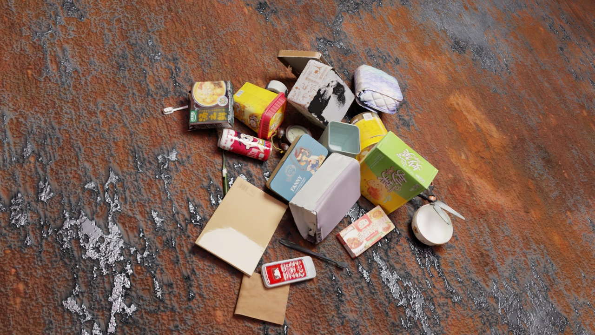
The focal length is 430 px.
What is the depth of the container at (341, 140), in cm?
115.7
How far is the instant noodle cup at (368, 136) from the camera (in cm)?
120.9
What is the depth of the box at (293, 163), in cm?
108.6
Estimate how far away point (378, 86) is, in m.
1.234
